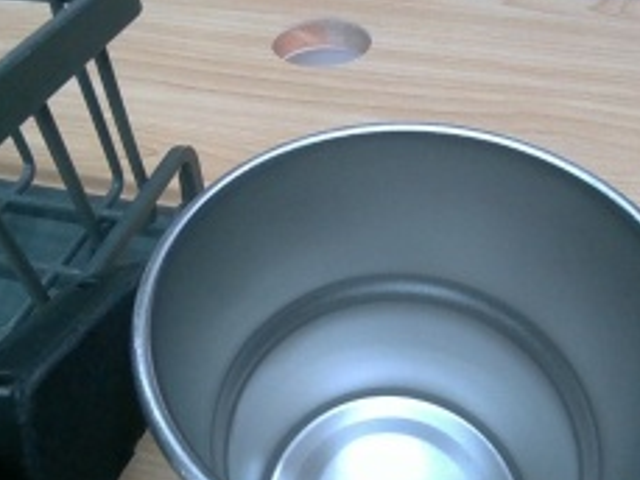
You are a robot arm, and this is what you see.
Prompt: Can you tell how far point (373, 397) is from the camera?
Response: around 12.8 cm

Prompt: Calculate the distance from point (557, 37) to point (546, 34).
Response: around 0.6 cm

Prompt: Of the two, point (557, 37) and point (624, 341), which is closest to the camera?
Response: point (624, 341)

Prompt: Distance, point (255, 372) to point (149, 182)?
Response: around 5.3 cm

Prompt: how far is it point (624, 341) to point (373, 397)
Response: around 5.5 cm

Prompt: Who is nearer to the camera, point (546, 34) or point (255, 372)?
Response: point (255, 372)

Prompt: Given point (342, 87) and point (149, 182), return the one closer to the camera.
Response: point (149, 182)

